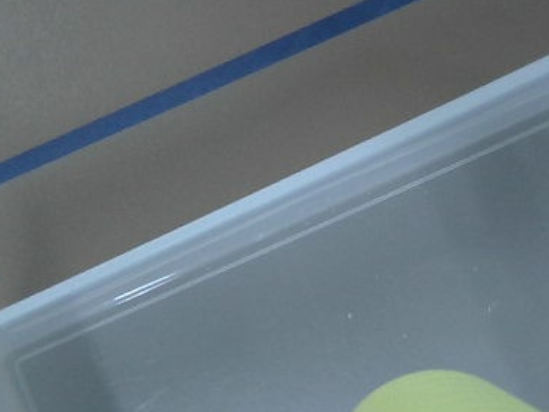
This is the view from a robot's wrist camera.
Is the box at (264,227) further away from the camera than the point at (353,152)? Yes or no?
yes
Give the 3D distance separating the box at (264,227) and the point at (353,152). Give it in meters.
0.118
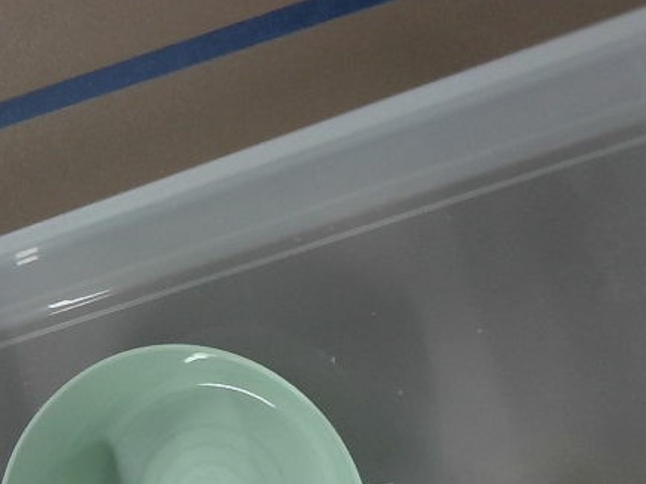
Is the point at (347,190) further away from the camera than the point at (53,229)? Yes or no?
yes
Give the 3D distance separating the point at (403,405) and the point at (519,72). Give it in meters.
0.136
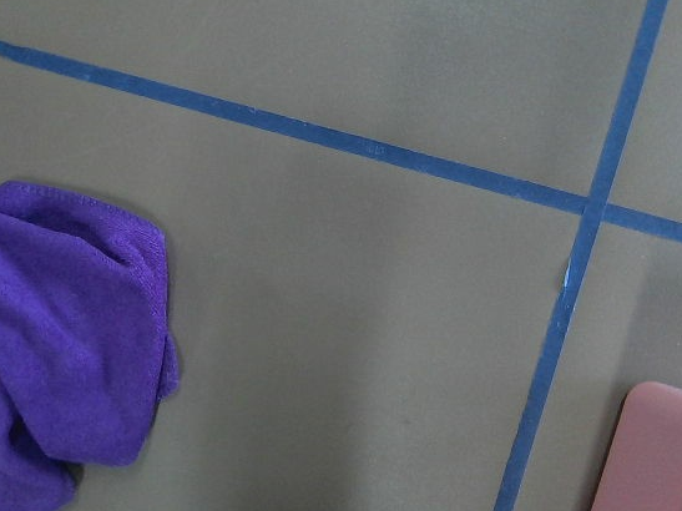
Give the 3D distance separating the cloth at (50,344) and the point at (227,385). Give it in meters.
0.095
